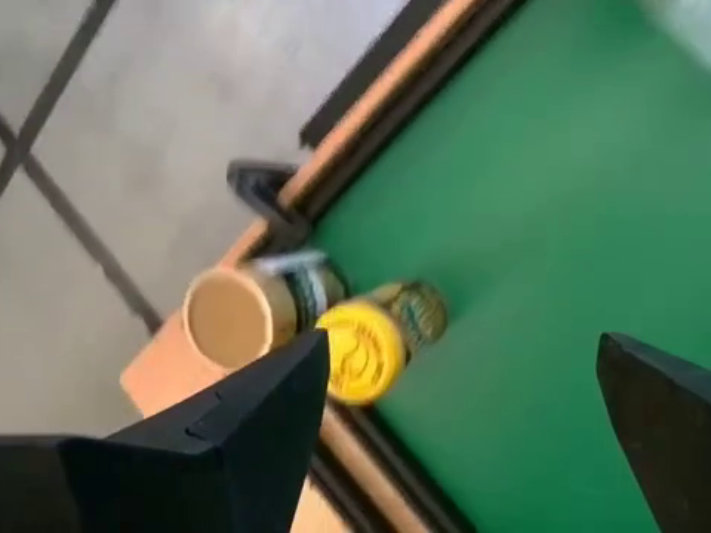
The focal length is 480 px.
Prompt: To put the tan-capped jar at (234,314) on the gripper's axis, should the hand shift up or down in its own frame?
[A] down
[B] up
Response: A

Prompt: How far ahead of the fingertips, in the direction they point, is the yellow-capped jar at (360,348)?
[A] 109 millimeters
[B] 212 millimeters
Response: A

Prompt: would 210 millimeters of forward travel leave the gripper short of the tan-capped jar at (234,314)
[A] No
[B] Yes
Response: A

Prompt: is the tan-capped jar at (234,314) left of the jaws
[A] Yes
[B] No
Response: A

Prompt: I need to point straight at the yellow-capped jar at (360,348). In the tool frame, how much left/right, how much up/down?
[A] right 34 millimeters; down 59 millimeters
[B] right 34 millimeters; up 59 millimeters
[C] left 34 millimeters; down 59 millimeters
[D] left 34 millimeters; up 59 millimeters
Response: C

